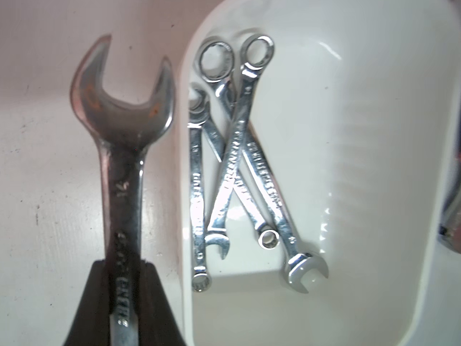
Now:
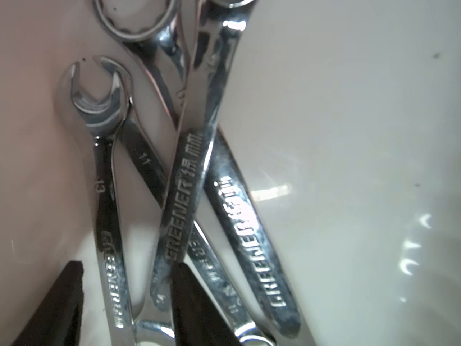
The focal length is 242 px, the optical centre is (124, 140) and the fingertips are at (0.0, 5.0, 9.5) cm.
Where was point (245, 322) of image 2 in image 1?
[261, 220]
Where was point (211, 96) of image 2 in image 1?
[247, 106]
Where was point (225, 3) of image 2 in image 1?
[251, 68]
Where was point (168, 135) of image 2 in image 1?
[226, 123]
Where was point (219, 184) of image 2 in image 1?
[249, 147]
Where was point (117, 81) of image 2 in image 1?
[207, 99]
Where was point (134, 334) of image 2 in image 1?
[204, 240]
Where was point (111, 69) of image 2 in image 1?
[203, 93]
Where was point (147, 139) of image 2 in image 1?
[216, 126]
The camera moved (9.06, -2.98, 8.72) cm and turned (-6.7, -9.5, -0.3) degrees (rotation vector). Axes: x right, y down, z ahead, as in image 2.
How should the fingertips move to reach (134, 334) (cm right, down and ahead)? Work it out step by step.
In image 1: (204, 240)
Lens distortion: small
Without the rotation = (204, 240) rotated by (6.7, 9.5, 0.3) degrees = (247, 214)
Parallax in y = 214 - 334 = -120 px
Pixels from centre = 214 - 140 = 74 px
Depth = (focal length * move down - pixels from centre * move ahead) / parallax = (242 * (-2.98) - 74 * 8.72) / (-120) = (-721.16 - 645.28) / (-120) = -1366.44 / (-120) = 11.4 cm
Right of the camera: about 0.5 cm
Down from the camera: about 8.6 cm
Offset = (right, down, depth) - fingertips = (0.5, 8.6, 11.4) - (0.0, 5.0, 9.5) = (0.5, 3.6, 1.9) cm
Between the fingers? no
